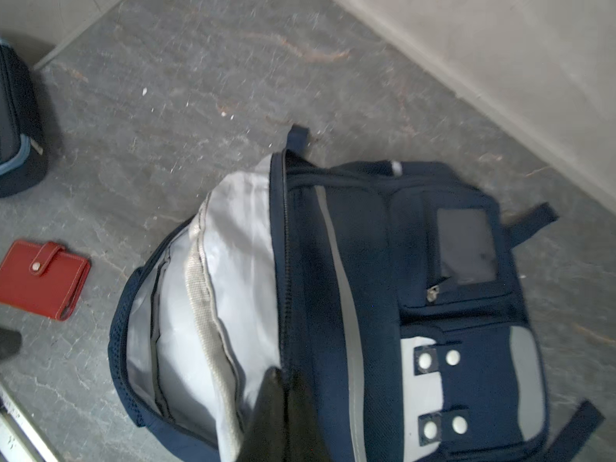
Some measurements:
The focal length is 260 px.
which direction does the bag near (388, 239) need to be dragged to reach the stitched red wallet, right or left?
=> Left.
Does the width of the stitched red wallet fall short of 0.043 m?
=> No.
